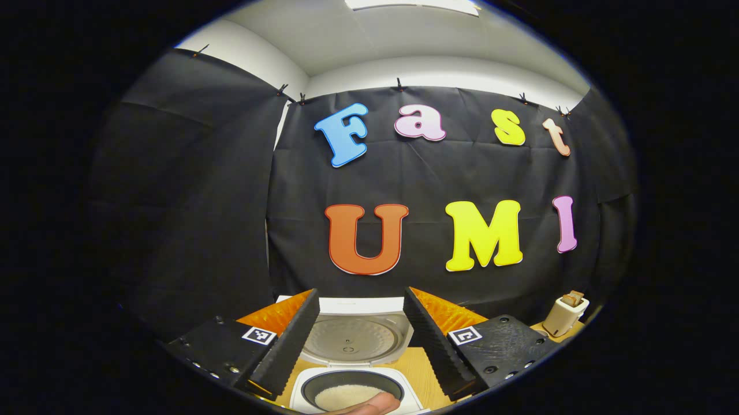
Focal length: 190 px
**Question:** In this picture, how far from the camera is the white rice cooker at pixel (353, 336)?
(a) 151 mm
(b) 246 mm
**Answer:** b

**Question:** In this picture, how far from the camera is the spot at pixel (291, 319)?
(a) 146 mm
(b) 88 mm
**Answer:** b

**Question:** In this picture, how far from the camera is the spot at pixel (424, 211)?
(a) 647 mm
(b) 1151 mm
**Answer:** a

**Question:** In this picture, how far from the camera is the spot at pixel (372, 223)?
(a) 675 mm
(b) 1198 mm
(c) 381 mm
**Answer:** a

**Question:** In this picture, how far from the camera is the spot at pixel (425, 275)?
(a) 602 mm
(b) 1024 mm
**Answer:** a

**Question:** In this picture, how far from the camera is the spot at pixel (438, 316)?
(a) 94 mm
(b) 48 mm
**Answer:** a

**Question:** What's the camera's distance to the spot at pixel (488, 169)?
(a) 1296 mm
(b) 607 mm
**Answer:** b

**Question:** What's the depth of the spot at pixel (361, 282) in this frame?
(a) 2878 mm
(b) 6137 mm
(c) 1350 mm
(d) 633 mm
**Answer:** d

